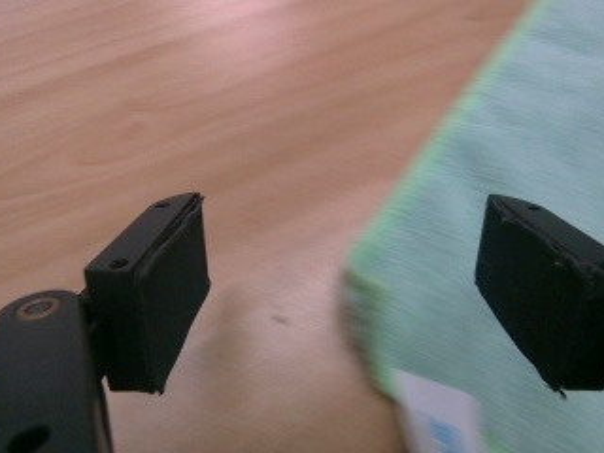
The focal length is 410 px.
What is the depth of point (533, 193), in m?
0.148
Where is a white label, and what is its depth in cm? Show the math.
Position in the image: (438, 416)
Endpoints: (402, 411), (478, 411)
Size in the image = 478 − 402 = 76 px
True size ≈ 2.2 cm
Depth = focal length × true size / size in the image = 410 × 2.2 / 76 = 11.9 cm
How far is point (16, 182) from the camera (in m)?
0.144
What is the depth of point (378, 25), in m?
0.183
